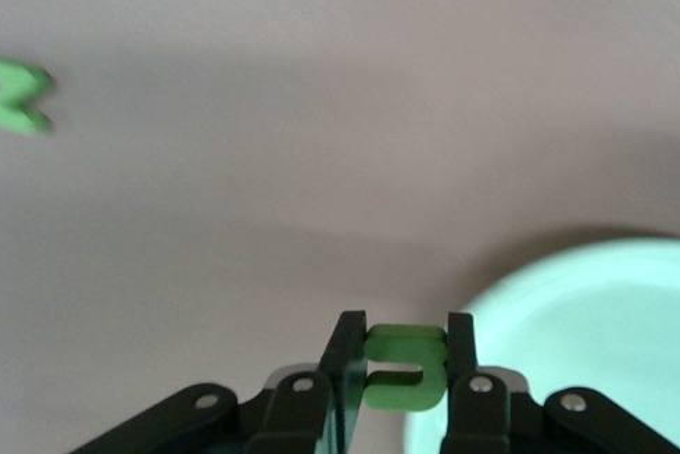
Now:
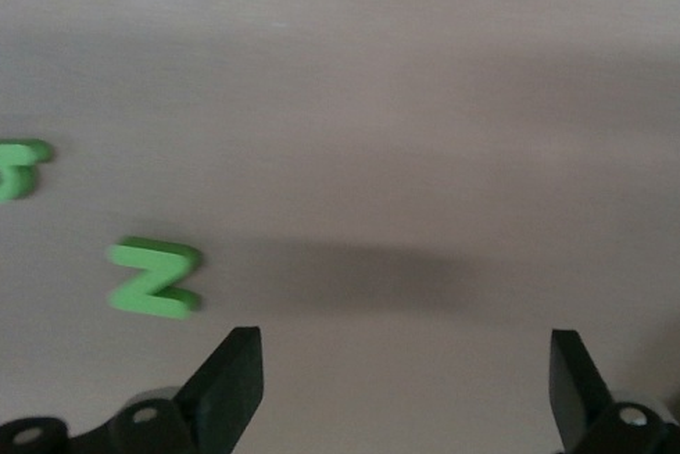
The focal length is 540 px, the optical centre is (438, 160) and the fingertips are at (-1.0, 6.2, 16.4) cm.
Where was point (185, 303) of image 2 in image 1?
[33, 121]
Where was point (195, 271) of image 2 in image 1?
[46, 93]
